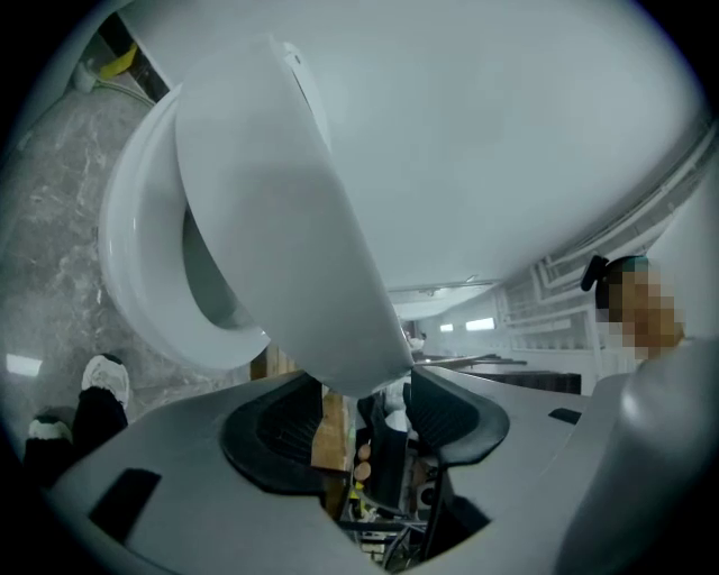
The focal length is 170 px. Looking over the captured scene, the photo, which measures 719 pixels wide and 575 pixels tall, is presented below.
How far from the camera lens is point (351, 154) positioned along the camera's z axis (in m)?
0.541

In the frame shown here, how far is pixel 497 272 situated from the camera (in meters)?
1.787

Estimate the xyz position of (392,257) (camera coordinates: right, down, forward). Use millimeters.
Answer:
(252, -245, 1425)

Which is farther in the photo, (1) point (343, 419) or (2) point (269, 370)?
(1) point (343, 419)

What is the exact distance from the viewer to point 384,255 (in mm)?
1383

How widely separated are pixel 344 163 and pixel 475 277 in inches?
83.71

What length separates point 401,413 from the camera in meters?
1.468

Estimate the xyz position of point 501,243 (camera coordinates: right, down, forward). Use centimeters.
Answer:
(113.2, -35.4, 113.9)

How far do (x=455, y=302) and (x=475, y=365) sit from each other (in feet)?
4.580

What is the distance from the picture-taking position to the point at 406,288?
229.0 centimetres

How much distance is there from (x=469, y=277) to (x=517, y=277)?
879mm

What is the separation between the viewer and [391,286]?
224.8cm

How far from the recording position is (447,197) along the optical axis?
2.462 ft

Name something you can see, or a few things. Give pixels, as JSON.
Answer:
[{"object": "seat", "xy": [139, 264]}, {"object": "toilet lid", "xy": [281, 224]}]

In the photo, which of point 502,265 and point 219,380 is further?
point 502,265

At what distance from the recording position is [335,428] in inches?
37.80

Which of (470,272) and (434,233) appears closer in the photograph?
(434,233)

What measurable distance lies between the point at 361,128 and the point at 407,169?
10.04 inches
